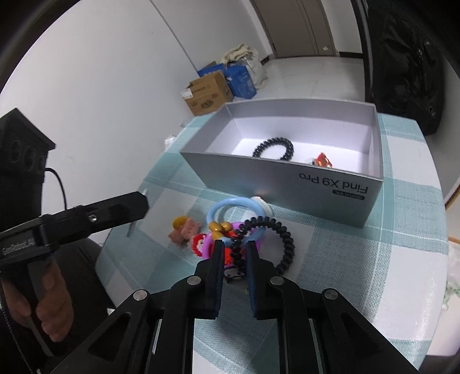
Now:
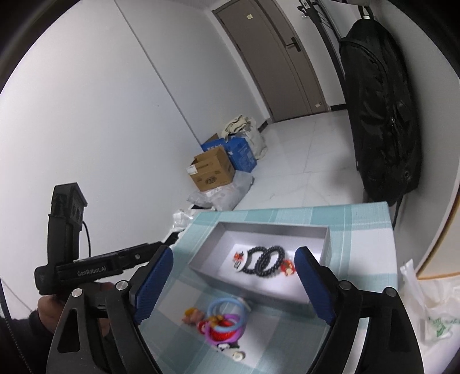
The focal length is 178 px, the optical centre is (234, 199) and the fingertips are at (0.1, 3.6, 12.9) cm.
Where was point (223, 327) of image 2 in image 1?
[230, 239]
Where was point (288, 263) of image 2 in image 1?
[321, 156]
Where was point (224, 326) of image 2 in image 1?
[232, 239]
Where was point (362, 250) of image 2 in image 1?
[402, 158]
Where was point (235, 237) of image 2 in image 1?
[244, 128]
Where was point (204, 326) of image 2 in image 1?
[201, 243]
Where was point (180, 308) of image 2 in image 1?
[167, 221]
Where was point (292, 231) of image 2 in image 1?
[325, 111]
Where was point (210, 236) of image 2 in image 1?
[214, 119]
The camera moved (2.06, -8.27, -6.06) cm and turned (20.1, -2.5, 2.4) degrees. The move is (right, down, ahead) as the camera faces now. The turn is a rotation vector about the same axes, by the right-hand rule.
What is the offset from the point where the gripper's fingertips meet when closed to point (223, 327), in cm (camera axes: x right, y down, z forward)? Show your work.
In image 1: (230, 239)
Lens distortion: too large to triangulate
Depth ~ 17.8 cm
Right of the camera ~ -1.4 cm
Down from the camera ~ 15.9 cm
From the fingertips = (right, down, depth) - fingertips = (-1.4, 15.9, 17.8) - (0.1, 3.6, 12.9) = (-1.5, 12.3, 4.9) cm
If I closed now, would that point be between the fingertips? no
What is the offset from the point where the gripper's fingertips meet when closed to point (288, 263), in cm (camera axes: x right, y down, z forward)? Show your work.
In image 1: (321, 156)
Lens distortion: too large to triangulate
Depth ~ 22.6 cm
Right of the camera ~ 7.5 cm
Down from the camera ~ 8.9 cm
From the fingertips = (right, down, depth) - fingertips = (7.5, 8.9, 22.6) - (0.1, 3.6, 12.9) = (7.4, 5.3, 9.7) cm
If I closed now, would that point be between the fingertips? no
